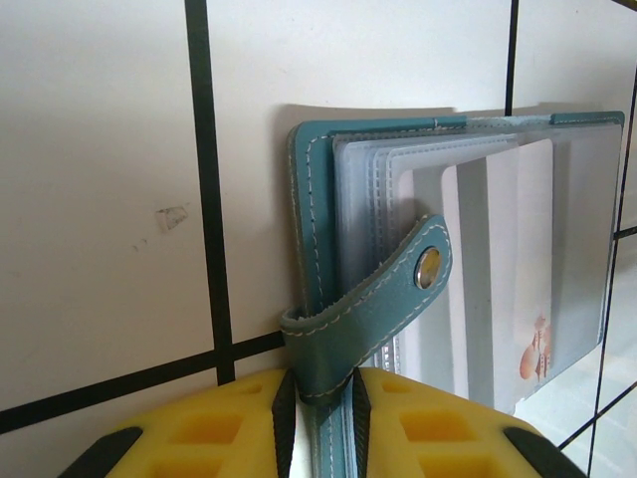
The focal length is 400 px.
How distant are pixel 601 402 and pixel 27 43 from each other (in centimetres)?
27.7

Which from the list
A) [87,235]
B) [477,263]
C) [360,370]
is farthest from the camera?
[477,263]

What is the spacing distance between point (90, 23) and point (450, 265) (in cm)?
8.5

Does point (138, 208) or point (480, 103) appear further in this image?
point (480, 103)

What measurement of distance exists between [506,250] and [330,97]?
6.9cm

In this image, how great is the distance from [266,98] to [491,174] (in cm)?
6.4

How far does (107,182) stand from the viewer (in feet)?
0.22

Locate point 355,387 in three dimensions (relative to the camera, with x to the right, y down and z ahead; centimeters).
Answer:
(0.9, 3.2, 8.7)

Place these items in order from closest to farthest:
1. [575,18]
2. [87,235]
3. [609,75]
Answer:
1. [87,235]
2. [575,18]
3. [609,75]

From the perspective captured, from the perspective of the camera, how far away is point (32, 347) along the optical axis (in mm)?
64

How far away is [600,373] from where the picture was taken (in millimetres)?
205

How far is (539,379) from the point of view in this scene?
144 millimetres

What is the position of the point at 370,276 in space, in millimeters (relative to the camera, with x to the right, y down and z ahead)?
(11, 7, 83)

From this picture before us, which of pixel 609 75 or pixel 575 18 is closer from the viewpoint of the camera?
pixel 575 18

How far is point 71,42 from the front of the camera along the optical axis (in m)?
0.06

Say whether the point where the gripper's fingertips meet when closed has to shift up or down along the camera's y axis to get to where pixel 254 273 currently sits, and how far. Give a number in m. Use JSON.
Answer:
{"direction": "up", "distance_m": 0.027}

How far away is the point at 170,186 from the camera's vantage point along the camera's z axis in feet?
0.24

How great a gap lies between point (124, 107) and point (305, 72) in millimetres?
37

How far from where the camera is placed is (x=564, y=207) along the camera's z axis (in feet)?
0.45

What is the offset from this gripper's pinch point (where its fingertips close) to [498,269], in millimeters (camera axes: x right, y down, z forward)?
(52, -26, 21)

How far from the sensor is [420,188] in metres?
0.09

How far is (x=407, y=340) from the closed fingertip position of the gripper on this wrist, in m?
0.02

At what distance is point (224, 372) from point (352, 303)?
3.1cm

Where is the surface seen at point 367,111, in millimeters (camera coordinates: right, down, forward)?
(12, -31, 95)

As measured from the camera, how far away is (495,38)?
117 millimetres

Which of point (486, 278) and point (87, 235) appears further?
point (486, 278)

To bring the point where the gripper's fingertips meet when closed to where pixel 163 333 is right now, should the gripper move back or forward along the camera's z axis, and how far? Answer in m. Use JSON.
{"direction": "back", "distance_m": 0.019}
